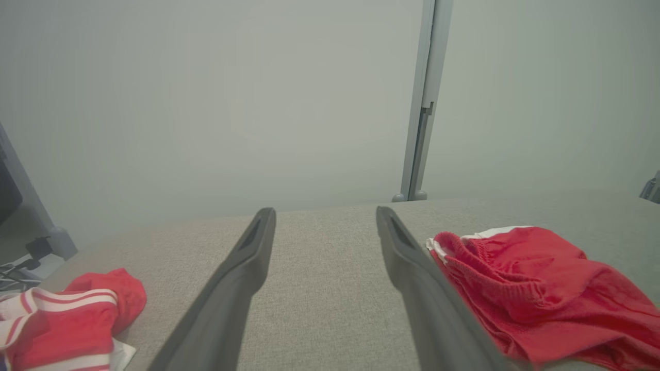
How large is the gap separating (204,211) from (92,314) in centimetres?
50.9

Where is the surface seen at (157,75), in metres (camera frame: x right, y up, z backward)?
(-0.374, 0.265, -0.535)

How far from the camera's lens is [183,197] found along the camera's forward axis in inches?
26.25

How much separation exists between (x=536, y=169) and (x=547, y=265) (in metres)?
0.76

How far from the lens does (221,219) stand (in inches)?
17.21

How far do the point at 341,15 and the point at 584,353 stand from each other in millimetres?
659

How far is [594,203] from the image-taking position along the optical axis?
1.478 feet

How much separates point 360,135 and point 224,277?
0.64m

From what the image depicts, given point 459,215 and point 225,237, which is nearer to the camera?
point 225,237

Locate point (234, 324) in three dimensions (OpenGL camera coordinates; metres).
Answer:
(-0.025, -0.033, -0.065)

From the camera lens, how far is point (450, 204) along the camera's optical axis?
1.491ft

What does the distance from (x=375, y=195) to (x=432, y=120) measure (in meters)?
0.26

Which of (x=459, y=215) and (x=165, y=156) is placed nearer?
(x=459, y=215)

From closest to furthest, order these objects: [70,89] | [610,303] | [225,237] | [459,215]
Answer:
1. [610,303]
2. [225,237]
3. [459,215]
4. [70,89]

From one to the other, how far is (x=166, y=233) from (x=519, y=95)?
35.68 inches

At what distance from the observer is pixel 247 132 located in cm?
62.2

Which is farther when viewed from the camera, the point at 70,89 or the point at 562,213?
the point at 70,89

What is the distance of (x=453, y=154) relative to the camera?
2.461 feet

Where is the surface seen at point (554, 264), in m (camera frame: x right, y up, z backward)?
(0.207, -0.061, -0.226)

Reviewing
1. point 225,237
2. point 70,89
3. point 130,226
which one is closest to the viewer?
point 225,237

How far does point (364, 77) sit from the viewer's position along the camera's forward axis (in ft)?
2.00

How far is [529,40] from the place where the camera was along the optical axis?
2.042ft

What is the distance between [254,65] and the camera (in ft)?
1.84
